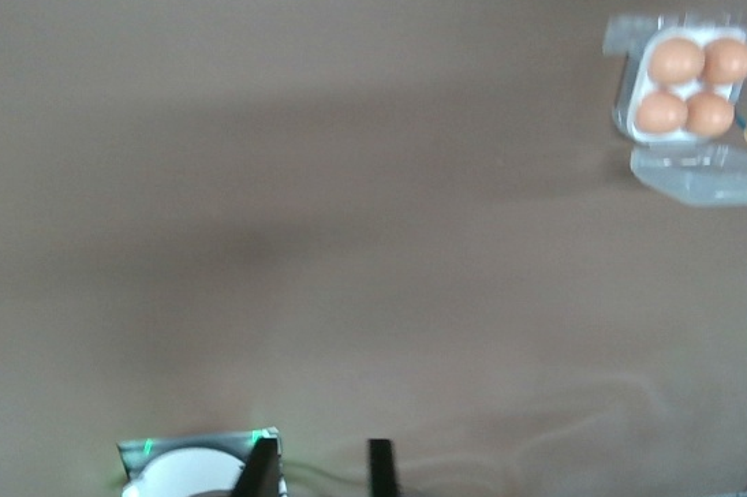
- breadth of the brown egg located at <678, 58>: 4.7 cm
